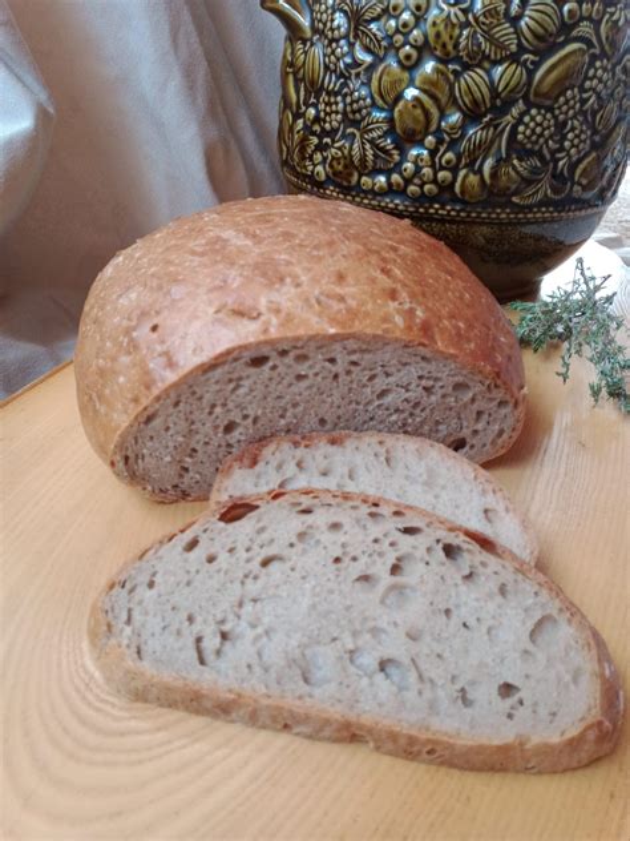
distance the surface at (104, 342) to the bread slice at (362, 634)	15 centimetres.
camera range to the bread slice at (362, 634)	42 centimetres.
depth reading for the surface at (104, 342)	49 centimetres.
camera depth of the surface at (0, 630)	44 centimetres.
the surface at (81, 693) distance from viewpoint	42 centimetres.
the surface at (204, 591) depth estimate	43 centimetres.
